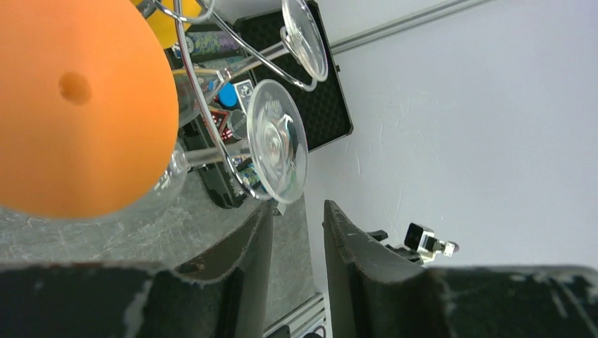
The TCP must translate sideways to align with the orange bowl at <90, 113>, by 0.06 metres to the left.
